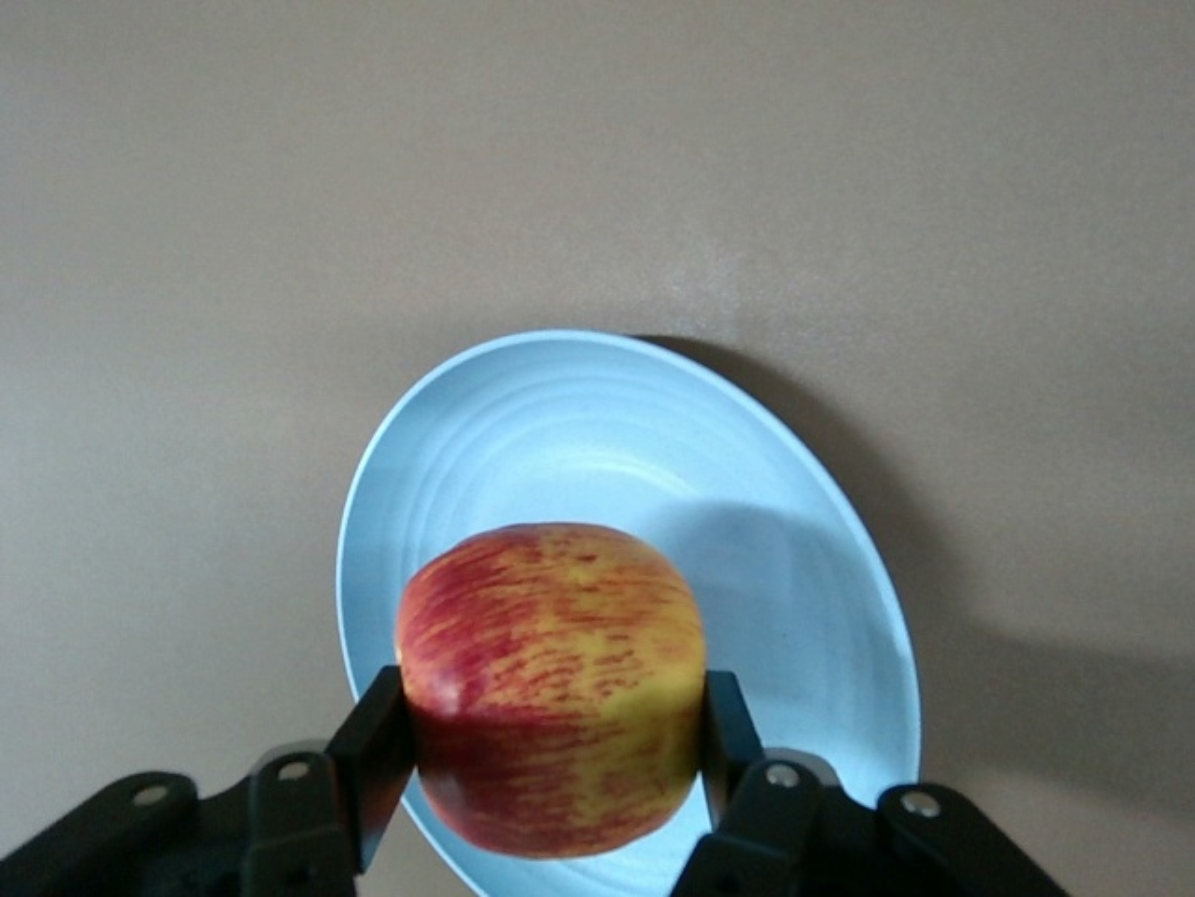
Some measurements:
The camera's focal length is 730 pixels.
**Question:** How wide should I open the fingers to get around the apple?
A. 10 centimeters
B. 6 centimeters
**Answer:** B.

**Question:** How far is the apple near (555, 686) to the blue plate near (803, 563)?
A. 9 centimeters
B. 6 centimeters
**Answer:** A.

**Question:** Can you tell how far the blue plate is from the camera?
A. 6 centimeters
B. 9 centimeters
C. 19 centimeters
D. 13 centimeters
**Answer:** C.

